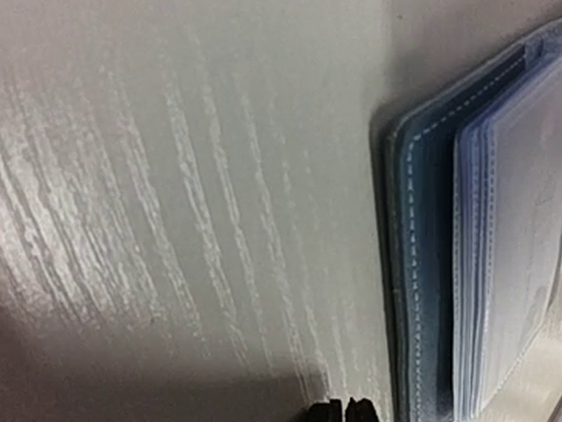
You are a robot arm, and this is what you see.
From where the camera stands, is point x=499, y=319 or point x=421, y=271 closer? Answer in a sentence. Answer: That would be point x=421, y=271.
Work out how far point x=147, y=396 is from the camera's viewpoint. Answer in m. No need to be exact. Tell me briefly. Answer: Estimated at 0.07 m.
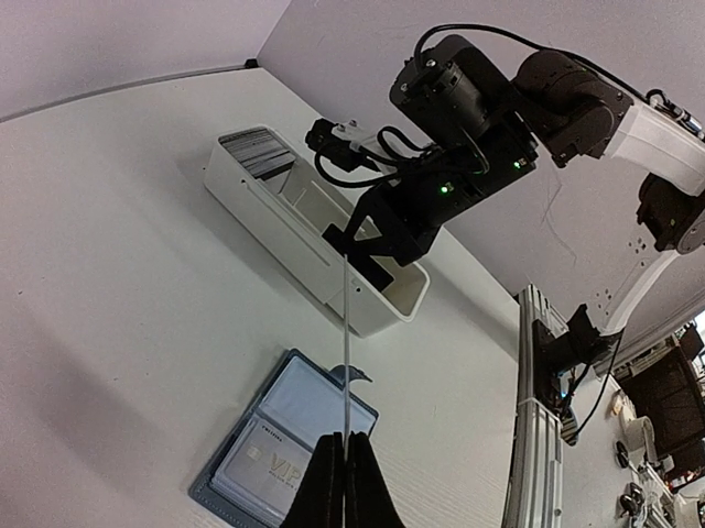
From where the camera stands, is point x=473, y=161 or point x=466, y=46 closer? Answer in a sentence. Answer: That would be point x=466, y=46.
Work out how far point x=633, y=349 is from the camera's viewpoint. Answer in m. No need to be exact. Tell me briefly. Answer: Estimated at 0.67 m.
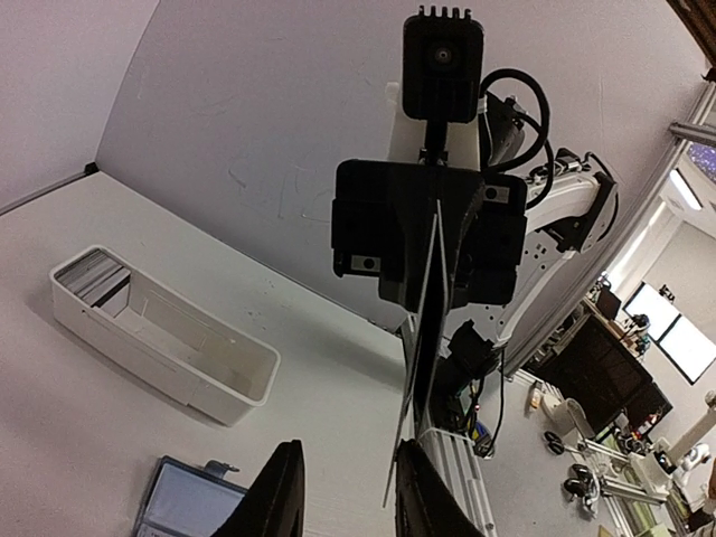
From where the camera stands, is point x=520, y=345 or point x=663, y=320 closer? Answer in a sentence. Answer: That would be point x=520, y=345.
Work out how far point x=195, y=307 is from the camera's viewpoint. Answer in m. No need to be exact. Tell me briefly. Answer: Estimated at 0.42 m.
